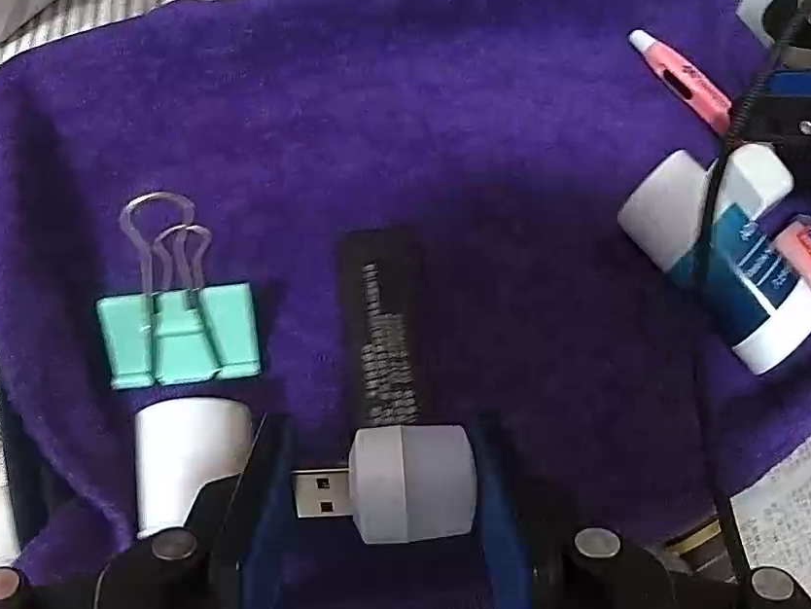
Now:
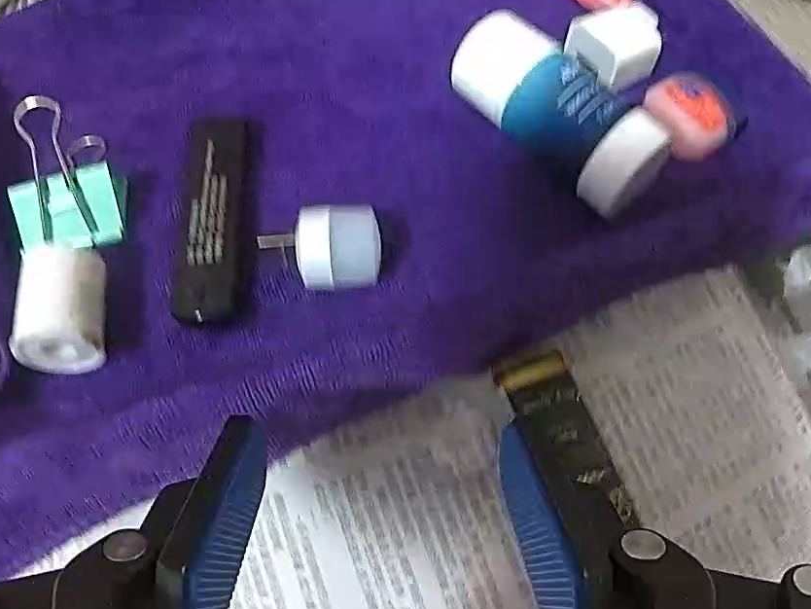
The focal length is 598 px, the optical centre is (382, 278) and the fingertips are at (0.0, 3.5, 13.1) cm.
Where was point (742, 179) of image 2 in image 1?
out of view
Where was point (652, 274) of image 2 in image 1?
[797, 440]
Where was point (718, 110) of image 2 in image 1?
out of view
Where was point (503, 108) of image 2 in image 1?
[678, 257]
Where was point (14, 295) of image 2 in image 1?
[132, 464]
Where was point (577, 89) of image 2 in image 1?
[755, 252]
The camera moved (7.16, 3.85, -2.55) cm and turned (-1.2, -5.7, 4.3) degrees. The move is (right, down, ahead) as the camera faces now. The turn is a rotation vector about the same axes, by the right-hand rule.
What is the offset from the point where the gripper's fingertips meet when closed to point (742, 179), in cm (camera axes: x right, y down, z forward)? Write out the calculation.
Same point in image 1: out of view, so can't triangulate
Depth ≈ 20.0 cm
Right of the camera ≈ 14.0 cm
Down from the camera ≈ -3.8 cm
Offset = (right, down, depth) - fingertips = (14.0, -3.8, 20.0) - (0.0, 3.5, 13.1) = (14.0, -7.3, 6.9) cm
Is that point where the fingertips would close? no
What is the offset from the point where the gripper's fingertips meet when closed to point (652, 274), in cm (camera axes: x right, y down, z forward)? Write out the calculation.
Same point in image 1: (797, 440)
Lens distortion: too large to triangulate
Depth ≈ 16.7 cm
Right of the camera ≈ 8.1 cm
Down from the camera ≈ -0.1 cm
Offset = (right, down, depth) - fingertips = (8.1, -0.1, 16.7) - (0.0, 3.5, 13.1) = (8.1, -3.6, 3.6) cm
Is that point where the fingertips would close? no
